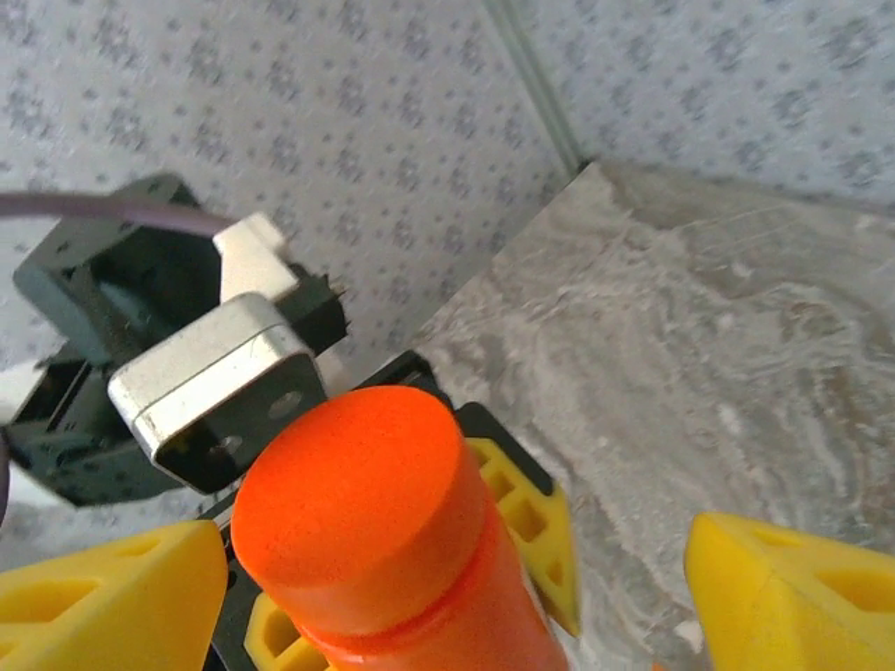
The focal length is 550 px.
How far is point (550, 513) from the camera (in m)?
0.156
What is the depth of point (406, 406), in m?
0.113
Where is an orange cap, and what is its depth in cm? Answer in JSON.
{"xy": [358, 510], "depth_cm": 9.4}
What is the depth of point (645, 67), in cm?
64.2
